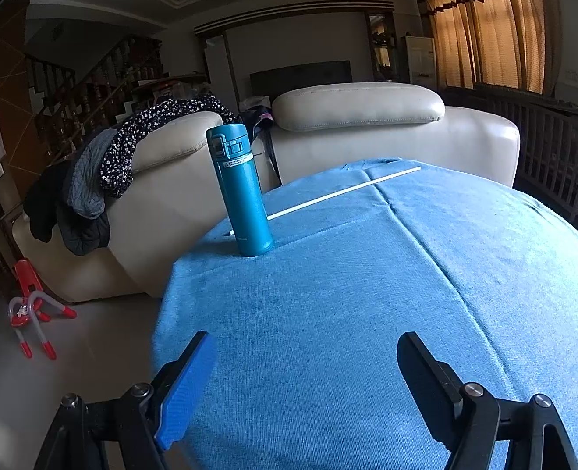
Measure how much further back the teal flask located at (242, 190) is relative to the blue cloth located at (393, 313). In inches, please. -> 3.9 in
Please tell me the depth of the thin white stick located at (344, 191) as seen from the camera. In inches, please. -> 24.8 in
How far back from the lens is the spot at (241, 208), in inches? -> 16.4 in
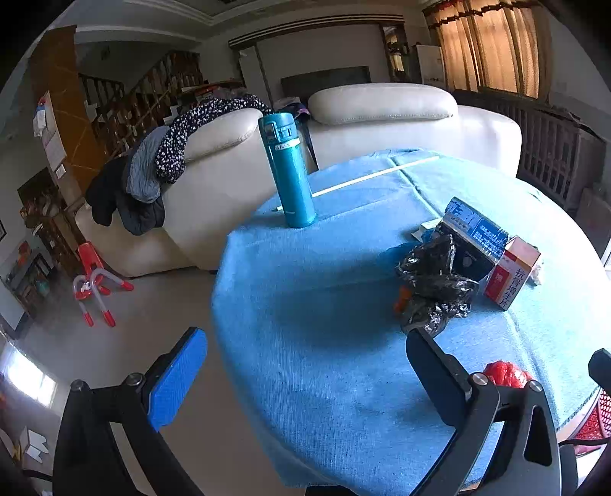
Please tell me the depth of the black bag located at (435, 282) as seen from the camera. In inches, please. -> 7.9 in
How far back from the lens is the spot at (296, 63), in inches? -> 124.6 in
